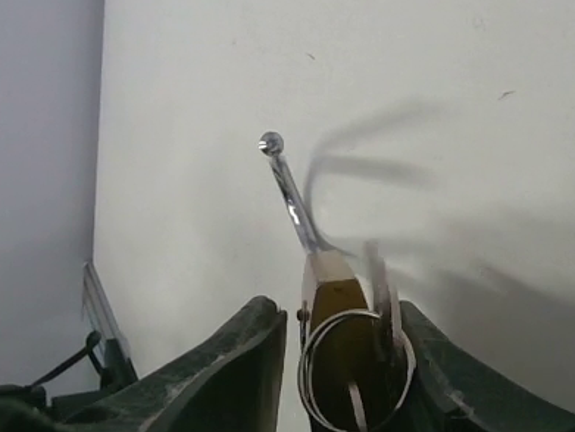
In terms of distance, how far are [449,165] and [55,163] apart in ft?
2.154

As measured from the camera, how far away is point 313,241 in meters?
0.231

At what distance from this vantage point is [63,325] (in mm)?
803

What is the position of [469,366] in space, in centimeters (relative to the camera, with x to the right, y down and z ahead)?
(3.0, 2.5, 9.1)

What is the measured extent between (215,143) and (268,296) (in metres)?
0.108

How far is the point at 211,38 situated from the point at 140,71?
178 mm

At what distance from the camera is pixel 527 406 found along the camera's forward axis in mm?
74

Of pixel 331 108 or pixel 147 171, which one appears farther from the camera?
pixel 147 171

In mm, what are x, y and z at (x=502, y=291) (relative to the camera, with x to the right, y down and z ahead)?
(55, 19, 143)

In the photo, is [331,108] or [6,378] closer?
[331,108]

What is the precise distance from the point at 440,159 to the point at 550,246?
1.79 inches

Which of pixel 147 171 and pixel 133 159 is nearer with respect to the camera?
pixel 147 171

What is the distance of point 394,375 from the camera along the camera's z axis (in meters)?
0.114

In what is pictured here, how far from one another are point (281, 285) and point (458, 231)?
0.378ft

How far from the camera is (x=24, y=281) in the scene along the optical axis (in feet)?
2.493

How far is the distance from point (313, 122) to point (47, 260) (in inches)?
24.60

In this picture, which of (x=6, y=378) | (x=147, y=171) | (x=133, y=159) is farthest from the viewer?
(x=6, y=378)

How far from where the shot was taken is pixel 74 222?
0.762 m

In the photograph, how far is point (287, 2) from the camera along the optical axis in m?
0.257

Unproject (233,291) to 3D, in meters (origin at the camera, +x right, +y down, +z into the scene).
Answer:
(-0.029, 0.041, 0.311)

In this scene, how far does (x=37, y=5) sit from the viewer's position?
667 millimetres

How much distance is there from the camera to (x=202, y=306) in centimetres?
35.7

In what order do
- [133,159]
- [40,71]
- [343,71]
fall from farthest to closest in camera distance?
1. [40,71]
2. [133,159]
3. [343,71]
